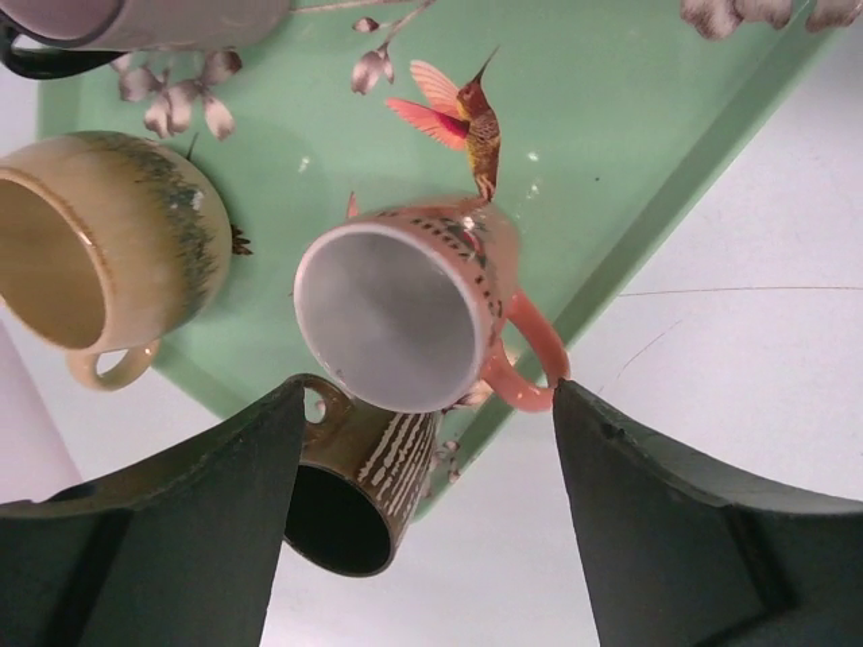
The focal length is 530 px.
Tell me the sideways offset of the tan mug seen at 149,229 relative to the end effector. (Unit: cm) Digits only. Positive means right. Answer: -12.0
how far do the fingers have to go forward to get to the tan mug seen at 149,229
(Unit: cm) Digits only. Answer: 9.3
